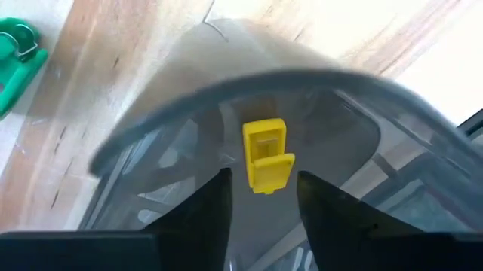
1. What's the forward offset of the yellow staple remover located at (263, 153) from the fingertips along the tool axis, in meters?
0.007 meters.
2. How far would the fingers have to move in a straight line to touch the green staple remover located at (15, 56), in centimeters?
Close to 10.5 centimeters.
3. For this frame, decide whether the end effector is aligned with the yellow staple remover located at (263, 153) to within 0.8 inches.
Yes.
